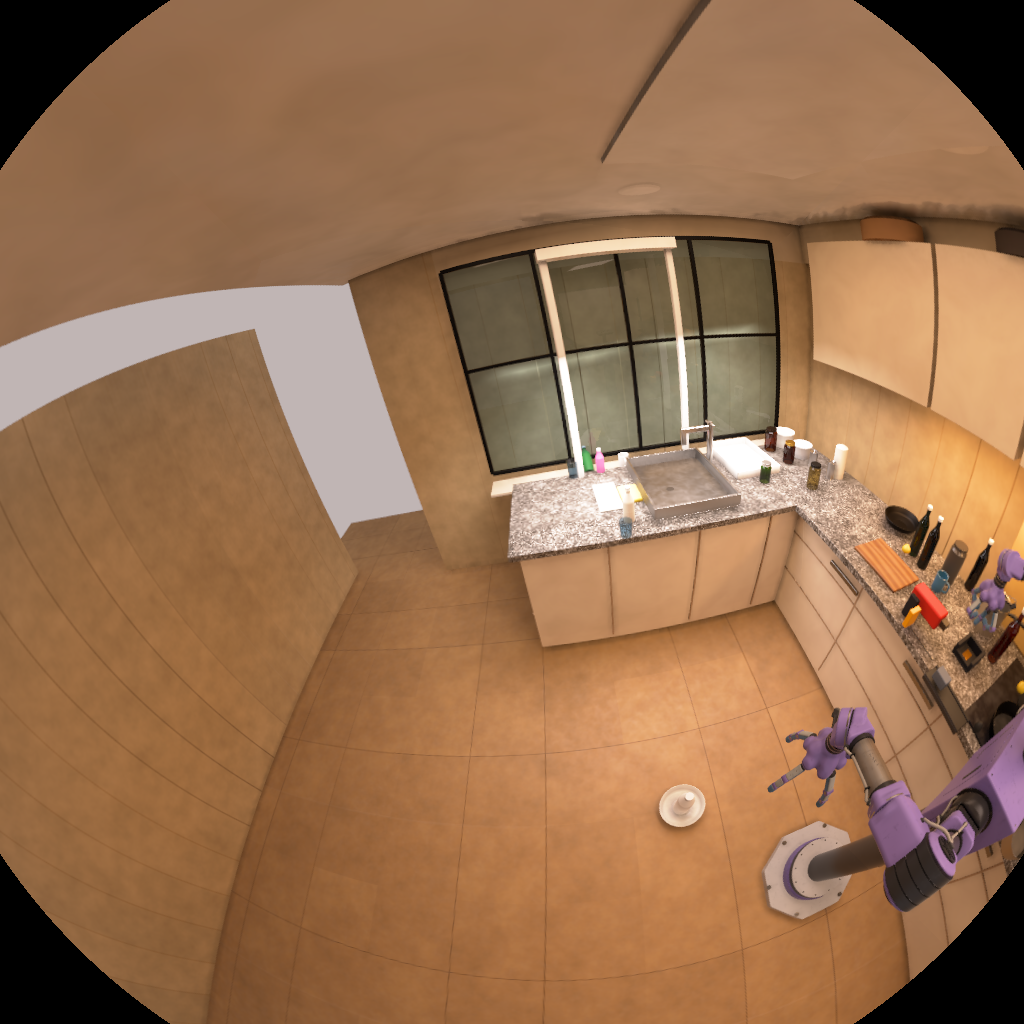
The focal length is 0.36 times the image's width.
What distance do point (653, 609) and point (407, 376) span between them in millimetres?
2384

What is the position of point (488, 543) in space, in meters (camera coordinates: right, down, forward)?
(-0.211, 0.283, 3.321)

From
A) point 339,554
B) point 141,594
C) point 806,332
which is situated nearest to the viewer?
point 141,594

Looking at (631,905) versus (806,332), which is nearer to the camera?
(631,905)

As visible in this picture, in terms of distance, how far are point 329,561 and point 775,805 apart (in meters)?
3.937

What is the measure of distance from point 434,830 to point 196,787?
149.0 centimetres

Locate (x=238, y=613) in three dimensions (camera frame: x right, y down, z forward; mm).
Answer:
(-1915, 711, 2041)

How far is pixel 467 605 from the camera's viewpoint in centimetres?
303.1

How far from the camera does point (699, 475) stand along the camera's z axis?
2252 mm

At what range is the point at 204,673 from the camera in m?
1.604

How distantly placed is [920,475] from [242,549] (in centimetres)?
465.4

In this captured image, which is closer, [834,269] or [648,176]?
[648,176]

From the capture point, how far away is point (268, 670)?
7.151 ft

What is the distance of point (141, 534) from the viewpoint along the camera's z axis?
1357mm

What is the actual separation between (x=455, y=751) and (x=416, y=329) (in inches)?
110.61

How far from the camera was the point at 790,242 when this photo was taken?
1.757m

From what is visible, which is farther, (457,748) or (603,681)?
(603,681)

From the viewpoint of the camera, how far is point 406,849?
137.2 cm

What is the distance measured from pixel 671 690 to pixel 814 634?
1007mm

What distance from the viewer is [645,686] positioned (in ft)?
6.667

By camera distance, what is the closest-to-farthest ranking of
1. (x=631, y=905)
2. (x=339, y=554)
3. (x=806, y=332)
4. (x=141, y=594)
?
1. (x=631, y=905)
2. (x=141, y=594)
3. (x=806, y=332)
4. (x=339, y=554)

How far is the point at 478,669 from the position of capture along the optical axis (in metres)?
2.442

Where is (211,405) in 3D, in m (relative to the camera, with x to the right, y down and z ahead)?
(-2.169, -0.769, 1.986)
